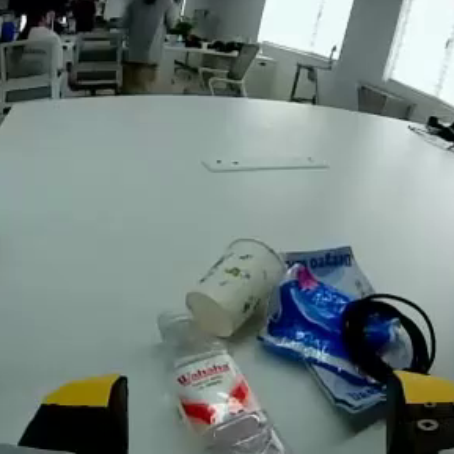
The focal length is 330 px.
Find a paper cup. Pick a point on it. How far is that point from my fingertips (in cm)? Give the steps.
Where the fingertips would meet: pixel (251, 360), depth ≈ 12.4 cm
Paper cup: pixel (236, 286), depth ≈ 28.2 cm
Ahead = object depth - fingertip depth = 28.2 - 12.4 = 15.8 cm
Right of the fingertips ≈ -1.6 cm
Down from the fingertips ≈ -0.4 cm
Distance = sqrt(ahead^2 + right^2 + down^2) = sqrt(15.8^2 + (-1.6)^2 + (-0.4)^2) = 15.9 cm
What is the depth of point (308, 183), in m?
0.63
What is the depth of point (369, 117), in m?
1.46
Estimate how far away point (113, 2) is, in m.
4.74
